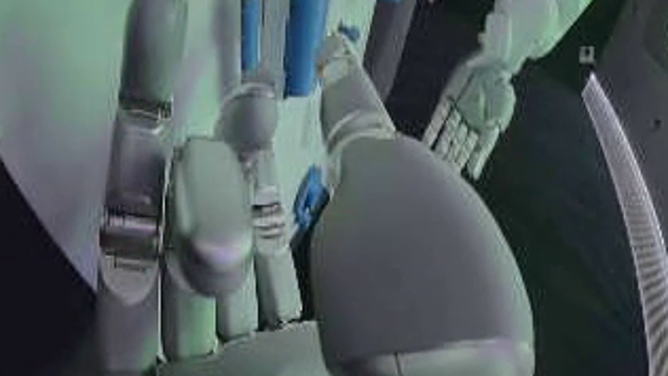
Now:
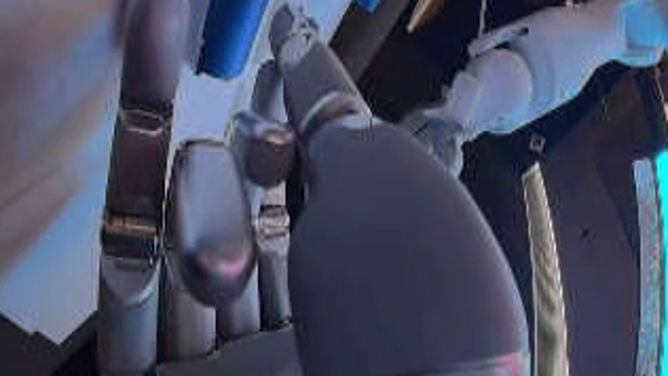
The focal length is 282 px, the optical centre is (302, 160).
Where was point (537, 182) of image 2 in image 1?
[597, 92]
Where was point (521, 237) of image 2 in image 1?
[594, 153]
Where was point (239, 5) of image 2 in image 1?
[308, 36]
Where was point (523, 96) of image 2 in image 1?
[550, 12]
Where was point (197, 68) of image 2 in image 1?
[283, 93]
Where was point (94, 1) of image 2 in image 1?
[205, 69]
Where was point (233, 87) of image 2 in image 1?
[305, 107]
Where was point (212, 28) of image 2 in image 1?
[291, 61]
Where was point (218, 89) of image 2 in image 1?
[295, 112]
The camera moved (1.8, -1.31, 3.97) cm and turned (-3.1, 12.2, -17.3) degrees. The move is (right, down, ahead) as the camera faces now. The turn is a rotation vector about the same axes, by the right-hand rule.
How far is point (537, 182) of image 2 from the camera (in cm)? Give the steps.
Match in image 1: (597, 92)
Lens distortion: too large to triangulate
Depth by eye ≈ 235.7 cm
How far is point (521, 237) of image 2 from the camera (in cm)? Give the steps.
Match in image 1: (594, 153)
Lens distortion: too large to triangulate
Depth by eye ≈ 214.9 cm
